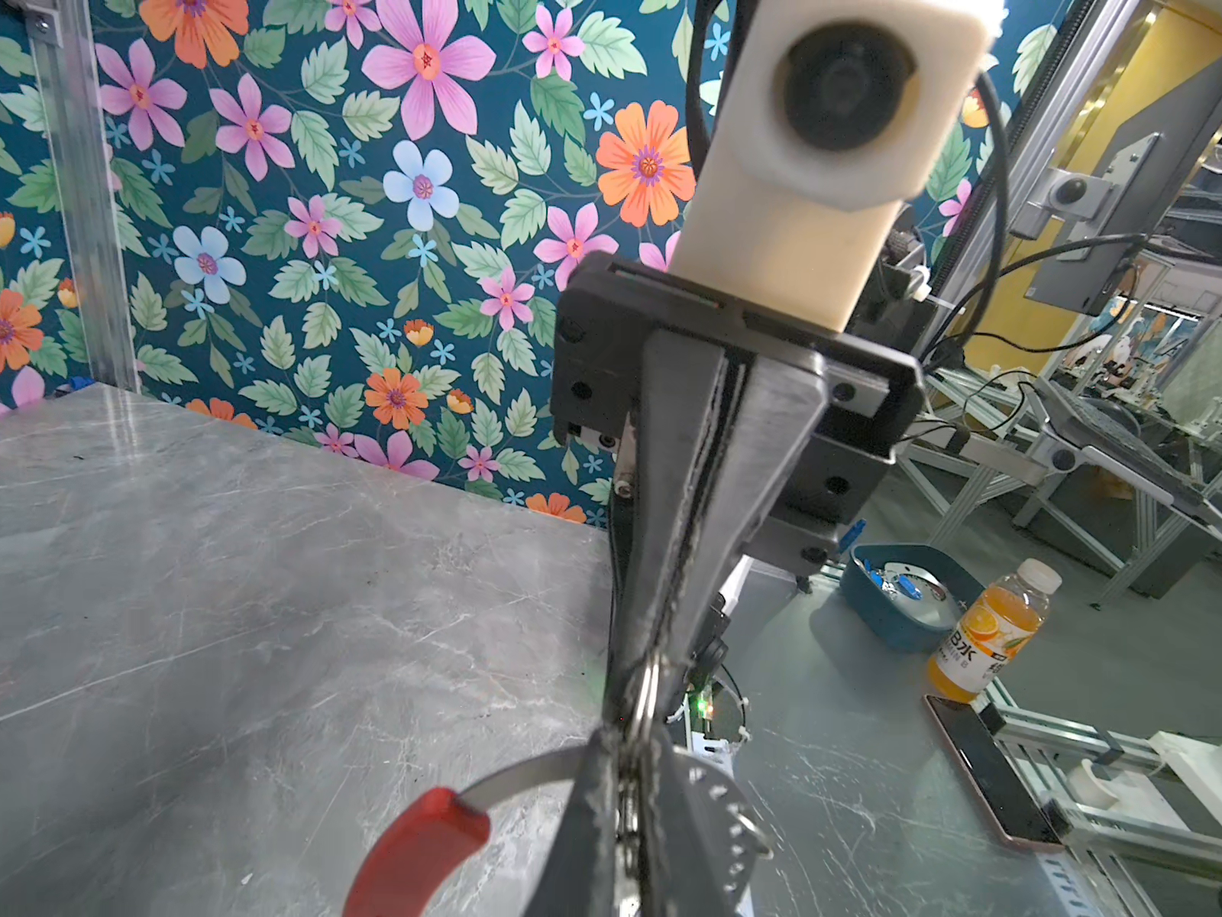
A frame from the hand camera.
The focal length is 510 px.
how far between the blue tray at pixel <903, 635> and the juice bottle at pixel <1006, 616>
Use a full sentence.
The Euclidean distance from the blue tray at pixel <903, 635> to the juice bottle at pixel <1006, 616> measures 128 mm.
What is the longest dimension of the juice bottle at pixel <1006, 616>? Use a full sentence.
The true length of the juice bottle at pixel <1006, 616>, not its pixel size, is 202 mm.
